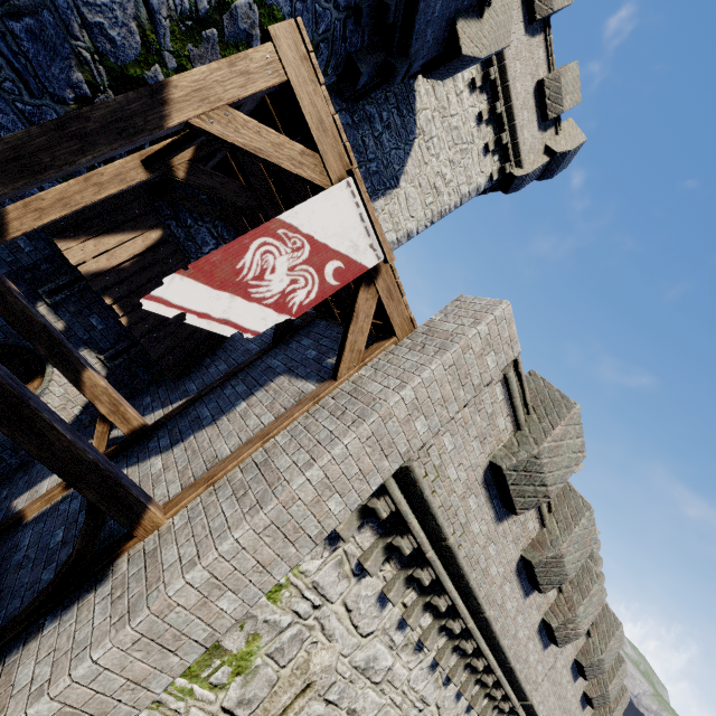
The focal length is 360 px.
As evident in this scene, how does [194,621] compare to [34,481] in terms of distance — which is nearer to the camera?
[194,621]

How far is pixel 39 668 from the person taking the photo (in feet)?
11.1

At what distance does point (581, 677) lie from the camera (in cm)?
1184

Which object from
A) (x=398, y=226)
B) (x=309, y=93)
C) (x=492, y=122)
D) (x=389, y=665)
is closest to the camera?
(x=309, y=93)

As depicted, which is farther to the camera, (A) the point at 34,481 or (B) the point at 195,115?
(A) the point at 34,481

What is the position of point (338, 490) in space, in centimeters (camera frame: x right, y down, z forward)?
(-24, 160, 433)

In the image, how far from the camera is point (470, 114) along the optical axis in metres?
12.2

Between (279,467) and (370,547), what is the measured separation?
2.37m

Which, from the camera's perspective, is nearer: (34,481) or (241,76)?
(241,76)

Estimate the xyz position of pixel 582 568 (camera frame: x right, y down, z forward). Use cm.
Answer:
(581, 546, 927)

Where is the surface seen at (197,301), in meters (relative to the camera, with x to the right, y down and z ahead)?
(-1.69, -0.60, 3.78)

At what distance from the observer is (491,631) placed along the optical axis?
7.46m

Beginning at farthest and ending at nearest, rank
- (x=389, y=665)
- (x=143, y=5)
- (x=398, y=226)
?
1. (x=398, y=226)
2. (x=389, y=665)
3. (x=143, y=5)

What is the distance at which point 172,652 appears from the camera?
366 cm

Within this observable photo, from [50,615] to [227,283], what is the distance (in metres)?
4.09

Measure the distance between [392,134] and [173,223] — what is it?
6.86 meters

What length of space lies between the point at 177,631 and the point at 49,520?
3.44 m

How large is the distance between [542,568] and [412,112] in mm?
12557

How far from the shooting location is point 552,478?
614 cm

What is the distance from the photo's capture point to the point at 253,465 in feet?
14.9

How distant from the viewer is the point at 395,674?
6.85m

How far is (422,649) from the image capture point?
716 centimetres

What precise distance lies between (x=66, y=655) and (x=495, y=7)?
1360cm
